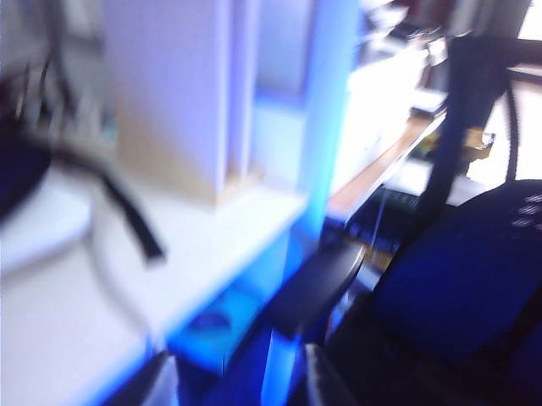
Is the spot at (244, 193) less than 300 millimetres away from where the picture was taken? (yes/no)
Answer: No
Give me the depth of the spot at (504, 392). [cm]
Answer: 66 centimetres
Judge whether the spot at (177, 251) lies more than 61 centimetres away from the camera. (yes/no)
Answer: No
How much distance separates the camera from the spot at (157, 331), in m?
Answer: 0.37 metres
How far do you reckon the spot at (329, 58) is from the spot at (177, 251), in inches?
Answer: 12 inches
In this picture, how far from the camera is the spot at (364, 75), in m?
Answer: 0.65 metres
